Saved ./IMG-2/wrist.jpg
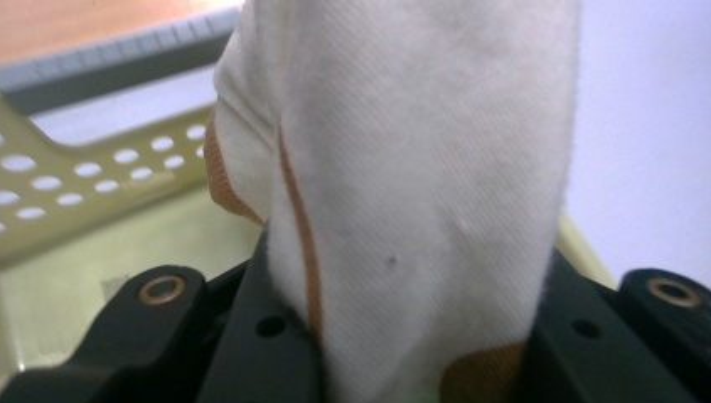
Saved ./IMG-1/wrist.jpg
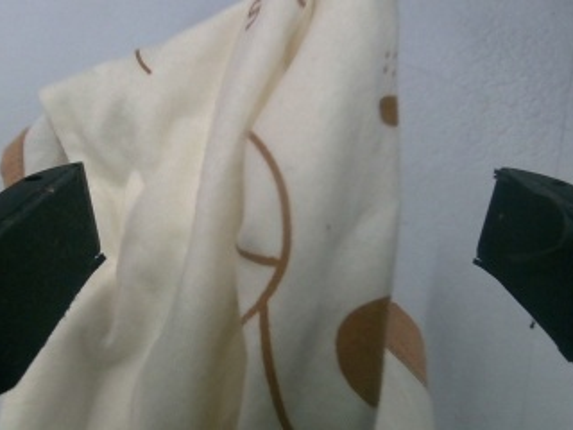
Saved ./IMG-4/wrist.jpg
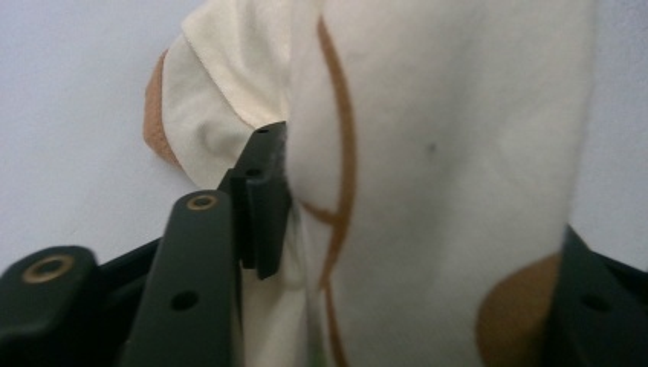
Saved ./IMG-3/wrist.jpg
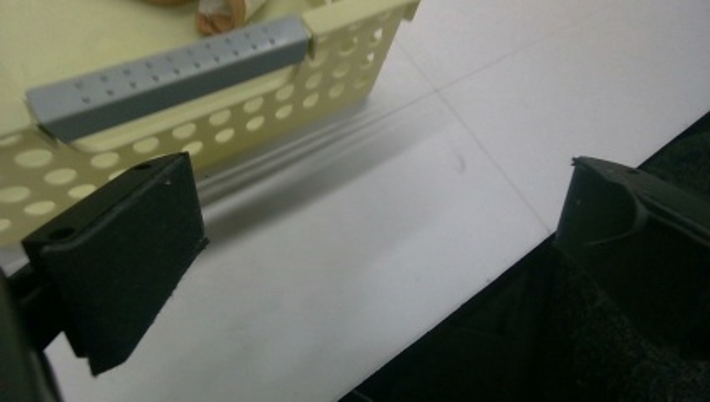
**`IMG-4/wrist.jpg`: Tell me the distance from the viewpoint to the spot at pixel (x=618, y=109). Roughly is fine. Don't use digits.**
thirteen centimetres

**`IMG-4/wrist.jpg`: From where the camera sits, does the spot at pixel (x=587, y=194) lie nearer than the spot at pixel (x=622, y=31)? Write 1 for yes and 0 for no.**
1

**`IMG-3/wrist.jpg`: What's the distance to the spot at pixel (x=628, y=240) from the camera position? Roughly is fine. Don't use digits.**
seven centimetres

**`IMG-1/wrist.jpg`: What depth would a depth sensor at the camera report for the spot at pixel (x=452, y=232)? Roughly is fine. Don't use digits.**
sixteen centimetres

